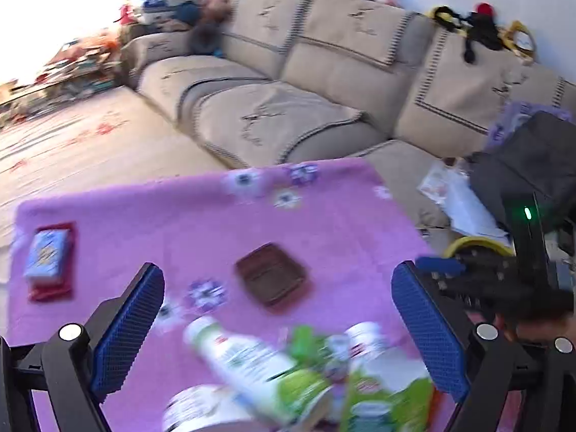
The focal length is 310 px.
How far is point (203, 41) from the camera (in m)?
1.945
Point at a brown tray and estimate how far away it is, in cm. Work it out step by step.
Position in the image: (272, 275)
Edges: (256, 249), (291, 304)
Size in pixels = sqrt((291 - 256)**2 + (304 - 249)**2) = 65 px
True size ~ 8.0 cm
Depth = focal length * true size / size in pixels = 310 * 8.0 / 65 = 38.2 cm
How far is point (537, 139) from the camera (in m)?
0.721
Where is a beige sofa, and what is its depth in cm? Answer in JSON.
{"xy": [302, 95], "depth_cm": 146.2}
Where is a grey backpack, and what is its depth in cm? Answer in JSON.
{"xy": [536, 160], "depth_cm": 69.6}
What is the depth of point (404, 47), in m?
1.239
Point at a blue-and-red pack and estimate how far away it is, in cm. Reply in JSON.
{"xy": [46, 257], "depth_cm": 32.1}
